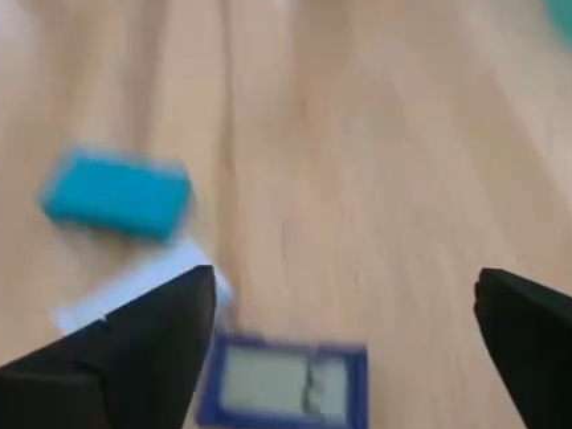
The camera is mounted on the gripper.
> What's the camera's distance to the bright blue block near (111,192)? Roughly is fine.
Around 0.20 meters.
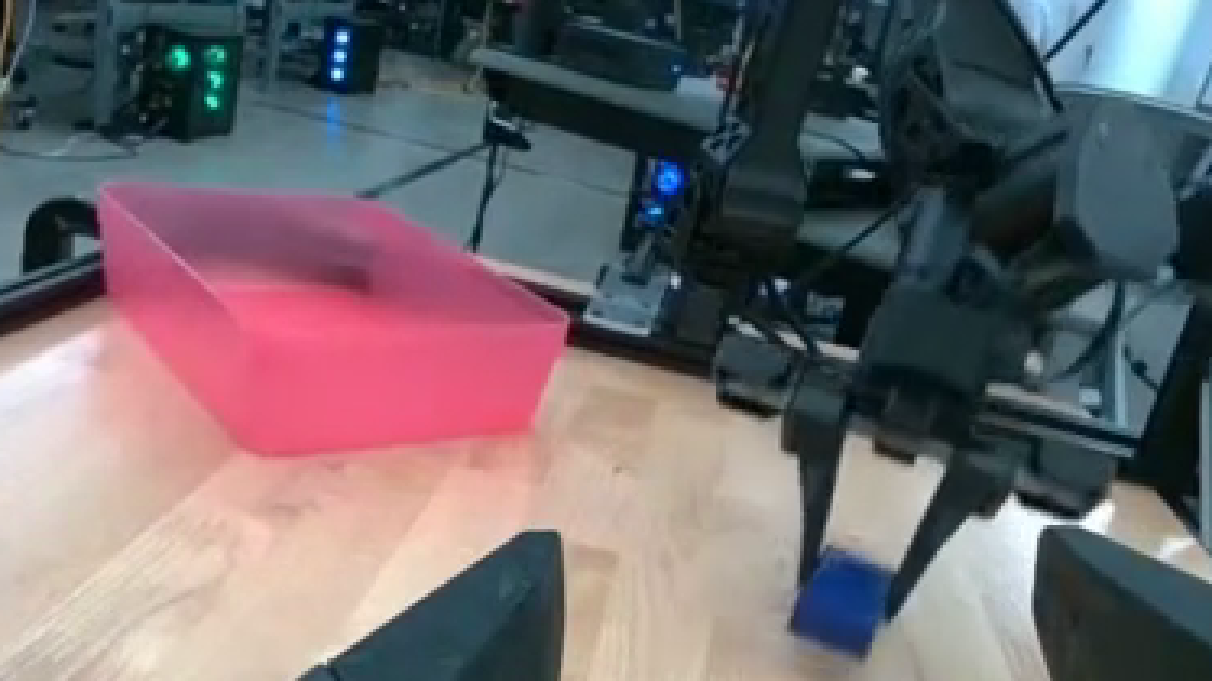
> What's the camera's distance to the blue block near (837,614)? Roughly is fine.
Around 0.44 meters.
